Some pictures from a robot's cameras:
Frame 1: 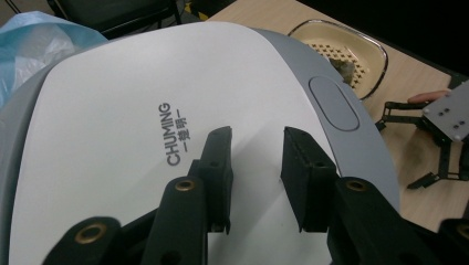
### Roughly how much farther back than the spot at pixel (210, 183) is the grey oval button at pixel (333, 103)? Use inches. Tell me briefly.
Roughly 2.7 inches.

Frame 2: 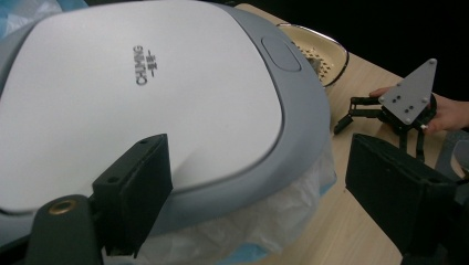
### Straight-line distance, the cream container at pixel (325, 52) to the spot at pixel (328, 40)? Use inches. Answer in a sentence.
I get 0.8 inches.

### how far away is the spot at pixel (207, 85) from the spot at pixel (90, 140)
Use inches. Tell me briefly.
roughly 2.8 inches

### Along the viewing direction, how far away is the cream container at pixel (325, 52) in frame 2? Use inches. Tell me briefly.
Maybe 16.2 inches.

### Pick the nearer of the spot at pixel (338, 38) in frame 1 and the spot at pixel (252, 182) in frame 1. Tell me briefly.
The spot at pixel (252, 182) in frame 1, it seems.

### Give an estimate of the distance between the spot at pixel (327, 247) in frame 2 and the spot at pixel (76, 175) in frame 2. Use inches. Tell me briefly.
13.4 inches

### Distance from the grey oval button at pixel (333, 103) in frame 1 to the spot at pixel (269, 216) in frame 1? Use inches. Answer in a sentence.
That's roughly 3.3 inches.

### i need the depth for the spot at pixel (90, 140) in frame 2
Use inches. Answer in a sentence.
It's about 4.3 inches away.

